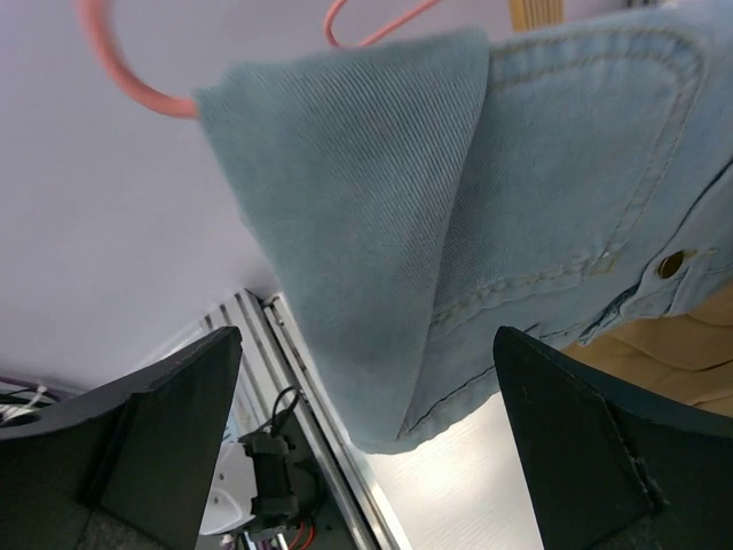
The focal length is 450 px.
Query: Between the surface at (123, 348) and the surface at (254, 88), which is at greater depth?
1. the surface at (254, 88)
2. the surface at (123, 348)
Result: 2
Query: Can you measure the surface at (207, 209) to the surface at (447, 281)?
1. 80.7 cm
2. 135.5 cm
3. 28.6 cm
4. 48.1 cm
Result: 4
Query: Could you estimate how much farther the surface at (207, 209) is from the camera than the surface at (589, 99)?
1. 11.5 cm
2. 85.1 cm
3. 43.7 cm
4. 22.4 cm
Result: 3
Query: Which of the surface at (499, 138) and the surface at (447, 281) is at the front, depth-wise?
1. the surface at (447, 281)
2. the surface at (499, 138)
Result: 2
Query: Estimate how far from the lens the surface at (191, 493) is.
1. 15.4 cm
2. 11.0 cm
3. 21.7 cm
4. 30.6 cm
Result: 2
